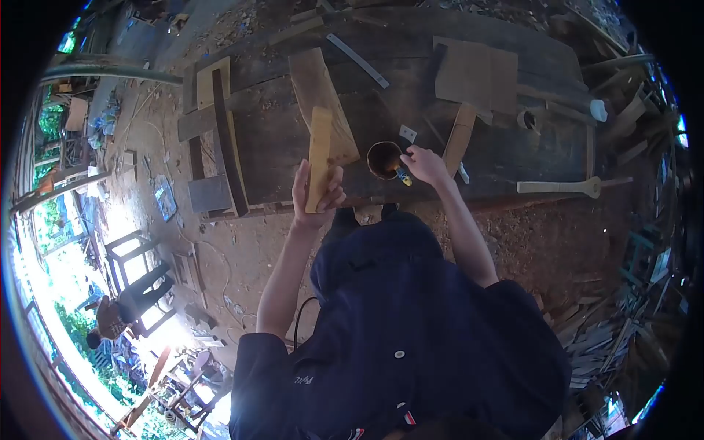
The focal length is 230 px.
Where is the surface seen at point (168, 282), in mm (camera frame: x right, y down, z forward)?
(-2225, 665, 1983)

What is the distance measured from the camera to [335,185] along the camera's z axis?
42.5 cm

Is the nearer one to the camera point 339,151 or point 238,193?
point 339,151

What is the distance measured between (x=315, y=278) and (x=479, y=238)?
0.406 m

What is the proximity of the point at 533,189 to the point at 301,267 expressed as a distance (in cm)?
105.5

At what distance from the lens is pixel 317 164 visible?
1.395ft

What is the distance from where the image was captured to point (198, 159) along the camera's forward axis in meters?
0.905

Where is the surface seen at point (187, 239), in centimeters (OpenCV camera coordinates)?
(-161.8, 12.2, 177.8)

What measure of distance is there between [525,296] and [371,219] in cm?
124.6

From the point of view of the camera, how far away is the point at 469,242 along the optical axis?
0.423 metres

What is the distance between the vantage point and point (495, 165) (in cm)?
71.9

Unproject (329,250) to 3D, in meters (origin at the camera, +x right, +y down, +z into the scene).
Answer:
(-0.064, 0.062, 0.601)

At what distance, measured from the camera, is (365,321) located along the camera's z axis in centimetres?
29.5

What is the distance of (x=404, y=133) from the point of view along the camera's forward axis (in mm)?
715

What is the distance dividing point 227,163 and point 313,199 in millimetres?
574

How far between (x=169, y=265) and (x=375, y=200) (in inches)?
96.82

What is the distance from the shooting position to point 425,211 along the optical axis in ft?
4.894

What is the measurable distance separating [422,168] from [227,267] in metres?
1.892

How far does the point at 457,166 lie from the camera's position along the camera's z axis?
0.735 metres
